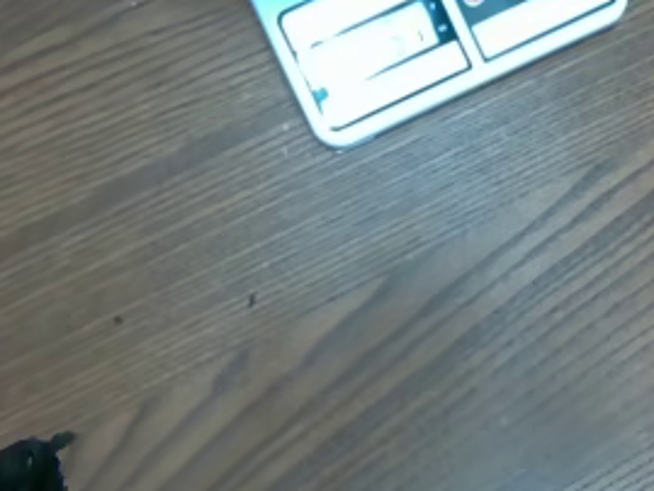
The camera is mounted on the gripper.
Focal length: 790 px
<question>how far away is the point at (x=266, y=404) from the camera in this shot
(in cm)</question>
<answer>35.5 centimetres</answer>
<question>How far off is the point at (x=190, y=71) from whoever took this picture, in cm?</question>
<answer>36.2 centimetres</answer>
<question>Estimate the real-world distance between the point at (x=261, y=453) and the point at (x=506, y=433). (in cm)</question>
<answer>10.7 centimetres</answer>
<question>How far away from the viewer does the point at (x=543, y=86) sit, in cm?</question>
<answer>34.6 centimetres</answer>
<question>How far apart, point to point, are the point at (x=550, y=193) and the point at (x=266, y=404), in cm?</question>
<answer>15.6 centimetres</answer>
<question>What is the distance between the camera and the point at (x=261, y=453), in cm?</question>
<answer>35.5 centimetres</answer>
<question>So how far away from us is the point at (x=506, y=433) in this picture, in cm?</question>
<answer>34.4 centimetres</answer>
